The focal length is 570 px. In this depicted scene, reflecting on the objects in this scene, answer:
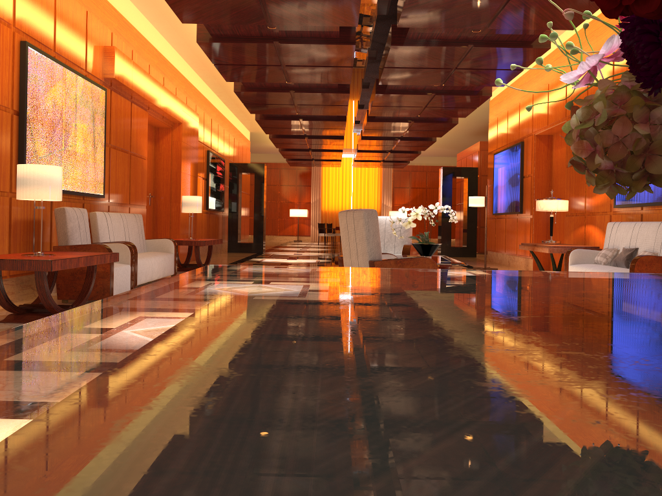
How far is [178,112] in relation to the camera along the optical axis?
10.7 metres

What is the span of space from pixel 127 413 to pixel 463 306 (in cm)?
47

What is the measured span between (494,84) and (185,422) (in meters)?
10.2

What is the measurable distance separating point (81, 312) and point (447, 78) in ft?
31.4

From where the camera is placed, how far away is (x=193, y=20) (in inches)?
274

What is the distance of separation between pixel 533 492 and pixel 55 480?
168 mm

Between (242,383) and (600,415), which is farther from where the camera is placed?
(242,383)

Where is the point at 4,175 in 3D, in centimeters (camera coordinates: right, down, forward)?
(-307, -47, 540)

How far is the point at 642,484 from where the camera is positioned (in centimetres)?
21

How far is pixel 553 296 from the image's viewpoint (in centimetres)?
78

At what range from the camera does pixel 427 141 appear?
54.2ft

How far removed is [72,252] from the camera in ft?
17.1

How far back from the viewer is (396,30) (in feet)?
25.5

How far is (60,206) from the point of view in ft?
21.3

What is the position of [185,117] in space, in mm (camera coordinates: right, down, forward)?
(-2862, -2120, 11246)

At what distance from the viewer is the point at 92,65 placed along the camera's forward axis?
23.9 ft

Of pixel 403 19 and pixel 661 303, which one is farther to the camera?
pixel 403 19

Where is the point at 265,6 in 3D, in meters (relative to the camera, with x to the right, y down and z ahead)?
(-0.75, -2.49, 6.52)

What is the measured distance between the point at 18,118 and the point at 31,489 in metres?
6.27

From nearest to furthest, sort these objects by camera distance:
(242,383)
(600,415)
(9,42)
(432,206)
(600,415) < (242,383) < (9,42) < (432,206)

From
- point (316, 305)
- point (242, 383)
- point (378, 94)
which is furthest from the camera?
point (378, 94)

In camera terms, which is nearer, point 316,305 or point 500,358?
point 500,358

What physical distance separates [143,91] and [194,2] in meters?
2.80
